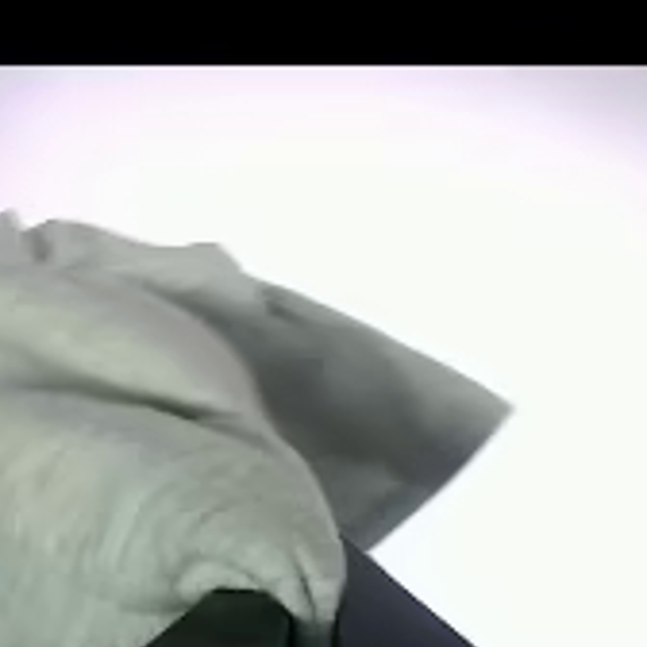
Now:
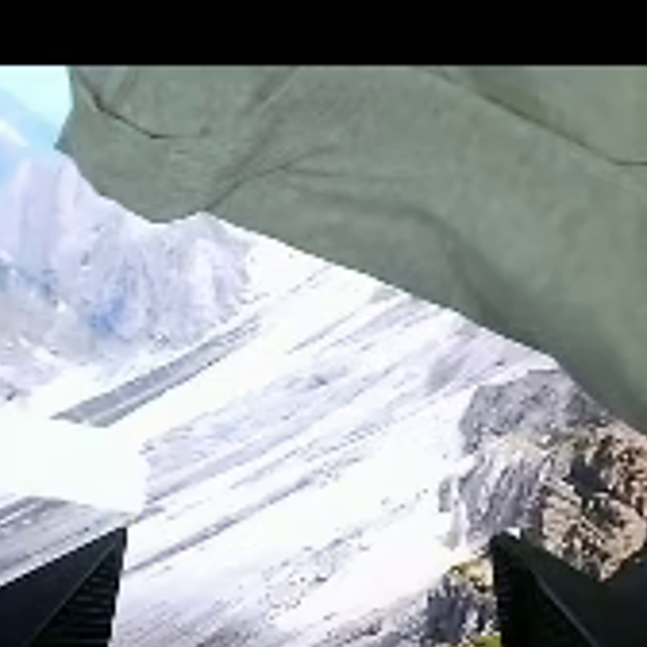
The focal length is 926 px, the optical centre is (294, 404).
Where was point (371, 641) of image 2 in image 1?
out of view
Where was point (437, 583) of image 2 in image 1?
out of view
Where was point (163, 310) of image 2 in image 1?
out of view
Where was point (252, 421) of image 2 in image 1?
out of view
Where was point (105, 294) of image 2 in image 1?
out of view
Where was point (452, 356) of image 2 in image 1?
out of view
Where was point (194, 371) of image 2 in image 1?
out of view
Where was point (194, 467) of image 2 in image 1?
out of view
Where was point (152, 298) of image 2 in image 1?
out of view
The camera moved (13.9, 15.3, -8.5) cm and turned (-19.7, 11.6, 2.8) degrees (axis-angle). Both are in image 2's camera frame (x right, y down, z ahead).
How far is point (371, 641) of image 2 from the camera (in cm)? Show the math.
Match in image 1: out of view, so can't triangulate
Depth by eye ≈ 49.7 cm
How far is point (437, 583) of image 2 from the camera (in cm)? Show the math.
Match in image 1: out of view, so can't triangulate
Depth by eye ≈ 49.8 cm
